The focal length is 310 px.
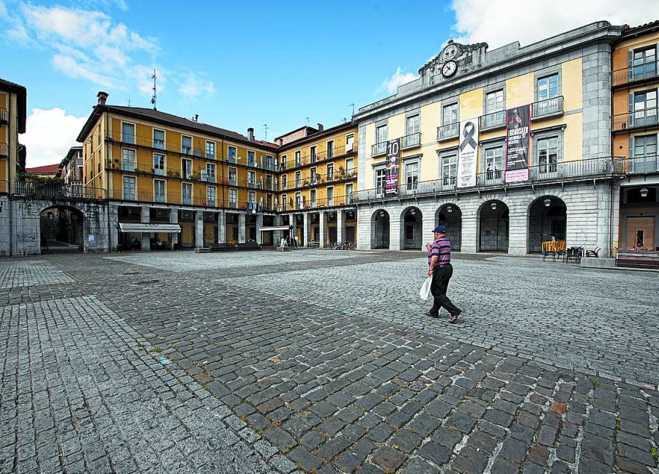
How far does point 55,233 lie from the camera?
2307 inches

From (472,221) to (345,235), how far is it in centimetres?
1643

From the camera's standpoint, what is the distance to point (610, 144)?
19.8 metres

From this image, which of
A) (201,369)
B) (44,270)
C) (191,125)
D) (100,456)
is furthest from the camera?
(191,125)

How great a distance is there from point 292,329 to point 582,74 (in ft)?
85.6

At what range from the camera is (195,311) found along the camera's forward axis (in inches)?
231

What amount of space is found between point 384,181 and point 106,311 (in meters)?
28.1

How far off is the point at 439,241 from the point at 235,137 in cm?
4173

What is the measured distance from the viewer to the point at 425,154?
27.8m

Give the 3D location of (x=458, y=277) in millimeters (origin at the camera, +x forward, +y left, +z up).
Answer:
(10320, -4287, -1348)

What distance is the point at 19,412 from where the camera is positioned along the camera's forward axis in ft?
8.53

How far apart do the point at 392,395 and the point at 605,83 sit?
26.4 metres

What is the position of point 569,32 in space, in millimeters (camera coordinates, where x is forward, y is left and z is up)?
(20688, -15944, 13607)

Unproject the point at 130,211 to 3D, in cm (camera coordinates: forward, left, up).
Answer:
(3419, 2184, 286)

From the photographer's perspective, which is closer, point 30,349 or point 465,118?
point 30,349

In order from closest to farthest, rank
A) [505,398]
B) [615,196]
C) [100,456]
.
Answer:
[100,456], [505,398], [615,196]

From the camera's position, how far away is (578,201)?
65.3ft

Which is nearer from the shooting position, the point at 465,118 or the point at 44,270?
the point at 44,270

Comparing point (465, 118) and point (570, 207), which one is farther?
point (465, 118)

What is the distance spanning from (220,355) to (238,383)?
2.74 feet

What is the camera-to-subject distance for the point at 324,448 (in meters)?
2.17

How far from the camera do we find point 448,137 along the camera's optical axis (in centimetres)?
2612

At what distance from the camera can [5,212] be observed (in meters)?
23.3
